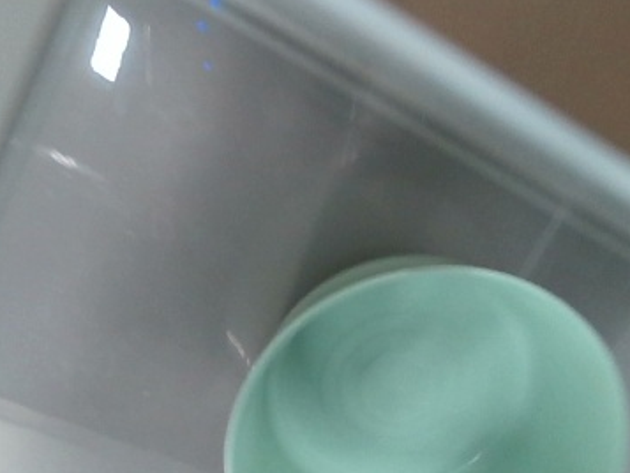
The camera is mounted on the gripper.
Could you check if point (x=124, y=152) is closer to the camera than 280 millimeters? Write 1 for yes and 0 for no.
1

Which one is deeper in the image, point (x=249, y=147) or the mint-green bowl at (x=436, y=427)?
The mint-green bowl at (x=436, y=427).

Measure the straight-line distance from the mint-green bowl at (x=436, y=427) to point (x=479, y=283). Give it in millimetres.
60 millimeters.

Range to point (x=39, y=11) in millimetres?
196 millimeters.

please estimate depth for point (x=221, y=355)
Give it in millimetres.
242 millimeters.

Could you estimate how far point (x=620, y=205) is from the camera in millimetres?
237 millimeters.

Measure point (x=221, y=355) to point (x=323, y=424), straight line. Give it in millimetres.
44 millimeters.

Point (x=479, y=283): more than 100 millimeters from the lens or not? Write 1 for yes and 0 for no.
1

